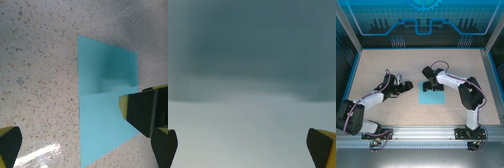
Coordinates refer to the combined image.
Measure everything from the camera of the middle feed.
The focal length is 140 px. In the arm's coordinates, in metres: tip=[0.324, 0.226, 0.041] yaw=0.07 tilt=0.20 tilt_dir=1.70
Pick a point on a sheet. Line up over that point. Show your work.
Sheet: at (239, 115)
Where the gripper would land: (242, 115)
Offset right in the image ≈ -0.003 m
Offset up in the image ≈ -0.001 m
Image right, in the arm's axes = (cos(yaw), sin(yaw)) = (cos(0.07), sin(0.07)) = (0.998, 0.070)
Image up, in the arm's axes = (-sin(yaw), cos(yaw)) = (-0.070, 0.998)
Move = offset right × image right + offset up × image up = -0.003 × (0.998, 0.070) + (-0.001) × (-0.070, 0.998) = (-0.003, -0.001) m
Target = tip + move = (0.324, 0.226) + (-0.003, -0.001) = (0.321, 0.225) m
Distance to move = √((-0.003)² + (-0.001)²) = 0.003 m
Lined up already (within 0.02 m)? 0.003 < 0.02, so yes
